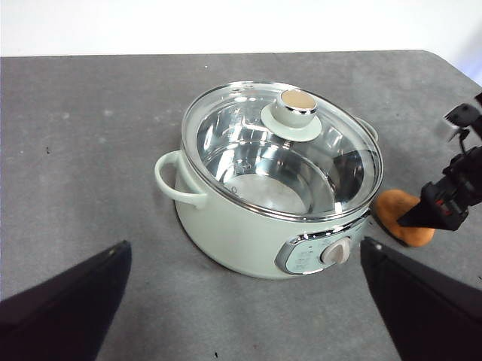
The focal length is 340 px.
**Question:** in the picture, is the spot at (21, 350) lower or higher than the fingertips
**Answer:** lower

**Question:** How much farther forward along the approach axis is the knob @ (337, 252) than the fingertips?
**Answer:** ~197 millimetres

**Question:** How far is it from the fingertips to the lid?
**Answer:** ~387 millimetres

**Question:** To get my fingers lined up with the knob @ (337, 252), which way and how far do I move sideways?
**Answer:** right 95 millimetres

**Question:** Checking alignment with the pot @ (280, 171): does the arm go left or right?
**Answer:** right

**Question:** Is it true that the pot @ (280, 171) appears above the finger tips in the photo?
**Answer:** yes

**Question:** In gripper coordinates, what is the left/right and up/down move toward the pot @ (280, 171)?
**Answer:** right 53 millimetres, down 100 millimetres

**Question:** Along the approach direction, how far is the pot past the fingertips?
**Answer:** ~390 millimetres

